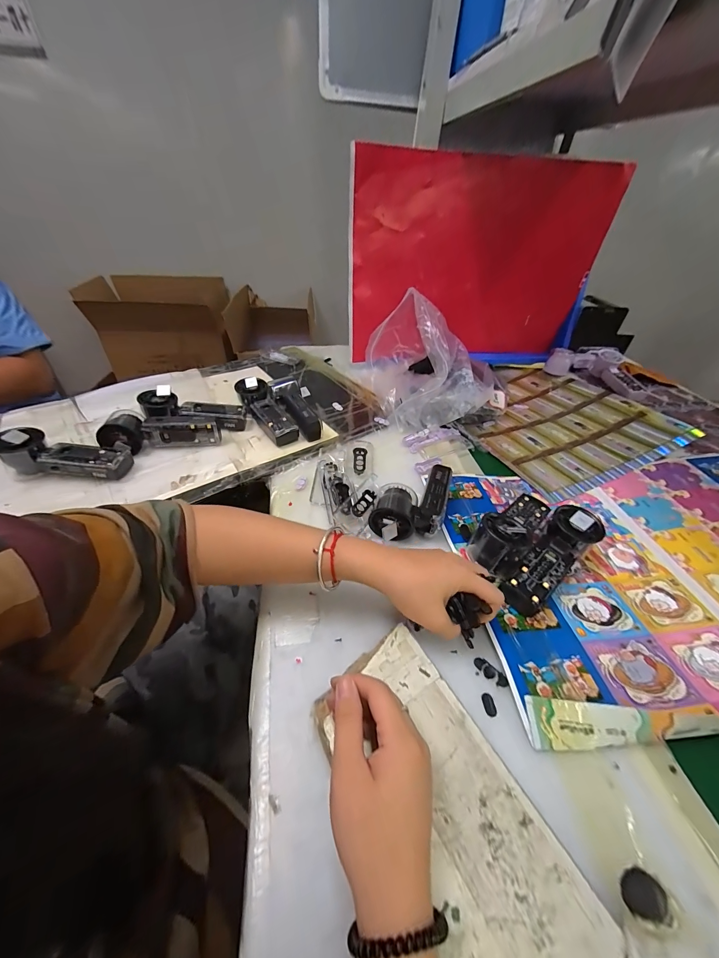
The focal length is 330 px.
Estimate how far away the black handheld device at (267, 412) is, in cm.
59.4
